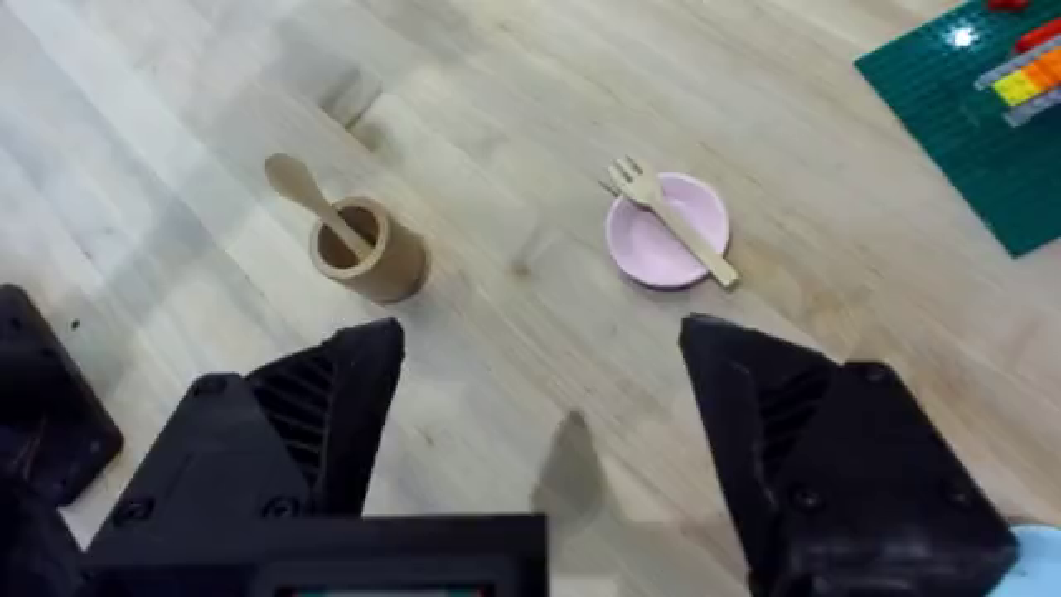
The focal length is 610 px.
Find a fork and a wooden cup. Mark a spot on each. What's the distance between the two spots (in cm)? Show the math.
Fork: at (635, 179), depth: about 41.6 cm
Wooden cup: at (388, 276), depth: about 40.7 cm
Gap across the image: about 18.0 cm
Depth gap = 41.6 - 40.7 = 0.9 cm
Distance = sqrt(gap across the image^2 + depth gap^2) = sqrt(18.0^2 + 0.9^2) = 18.0 cm
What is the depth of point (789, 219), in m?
0.39
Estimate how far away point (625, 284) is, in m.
0.41
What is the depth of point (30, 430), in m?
0.47
